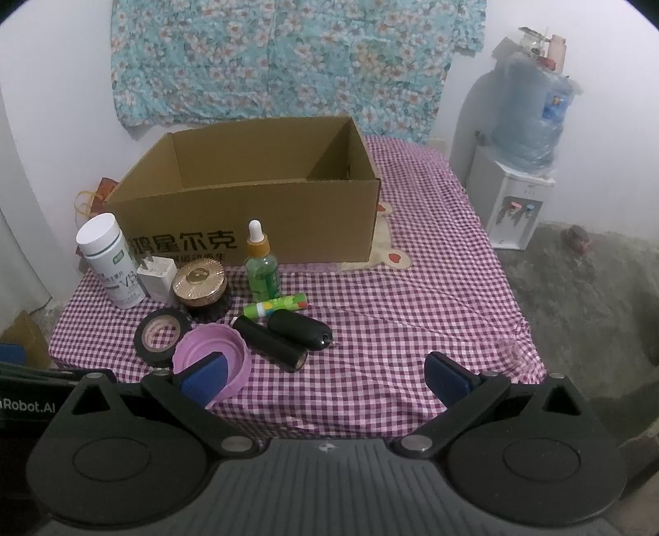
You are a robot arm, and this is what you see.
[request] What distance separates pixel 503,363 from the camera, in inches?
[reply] 10.3 in, roughly.
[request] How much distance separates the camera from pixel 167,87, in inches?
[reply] Estimated at 33.6 in.
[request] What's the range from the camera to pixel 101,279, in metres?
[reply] 0.267 m.
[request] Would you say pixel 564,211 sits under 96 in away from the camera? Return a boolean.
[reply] true
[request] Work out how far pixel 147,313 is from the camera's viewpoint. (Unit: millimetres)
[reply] 303 mm from the camera.
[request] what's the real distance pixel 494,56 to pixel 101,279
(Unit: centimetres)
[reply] Roughly 125.0 cm in a straight line.
